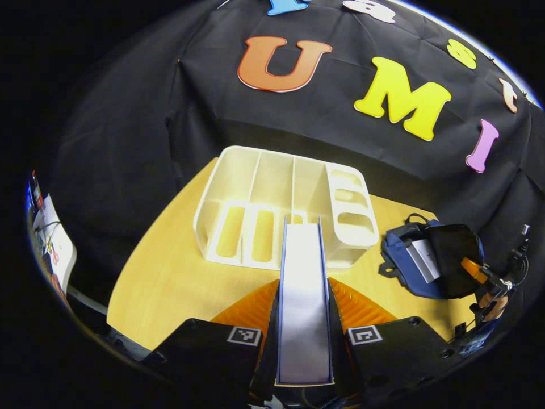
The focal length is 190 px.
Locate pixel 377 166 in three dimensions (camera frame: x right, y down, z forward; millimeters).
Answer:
(399, -170, 595)

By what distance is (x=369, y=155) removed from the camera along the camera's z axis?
0.577 m

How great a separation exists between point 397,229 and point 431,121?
49.9cm

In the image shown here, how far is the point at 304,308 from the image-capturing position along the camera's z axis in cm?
9.9

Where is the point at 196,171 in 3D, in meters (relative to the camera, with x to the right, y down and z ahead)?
(-0.361, -0.171, 0.782)

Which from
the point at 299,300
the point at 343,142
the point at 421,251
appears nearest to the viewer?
the point at 299,300

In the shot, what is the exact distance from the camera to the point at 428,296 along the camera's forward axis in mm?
298

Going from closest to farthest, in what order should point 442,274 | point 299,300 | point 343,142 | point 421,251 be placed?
point 299,300 < point 442,274 < point 421,251 < point 343,142

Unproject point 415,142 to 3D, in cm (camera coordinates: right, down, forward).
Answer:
(53.5, -27.9, 48.7)

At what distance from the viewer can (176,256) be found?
0.348 m

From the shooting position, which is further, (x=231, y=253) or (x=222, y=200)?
(x=222, y=200)

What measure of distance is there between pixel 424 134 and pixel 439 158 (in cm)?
14.1

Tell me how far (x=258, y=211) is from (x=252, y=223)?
0.051 m

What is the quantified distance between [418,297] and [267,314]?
52.1cm

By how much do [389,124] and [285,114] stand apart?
0.378 meters

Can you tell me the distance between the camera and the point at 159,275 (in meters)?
0.302

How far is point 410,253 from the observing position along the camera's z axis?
1.348ft

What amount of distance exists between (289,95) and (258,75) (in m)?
0.145

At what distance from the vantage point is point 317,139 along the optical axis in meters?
0.588

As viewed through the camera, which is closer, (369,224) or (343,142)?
(369,224)

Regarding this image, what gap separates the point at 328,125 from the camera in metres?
0.549

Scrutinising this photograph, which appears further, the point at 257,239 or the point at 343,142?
the point at 343,142

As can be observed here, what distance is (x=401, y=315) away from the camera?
279mm
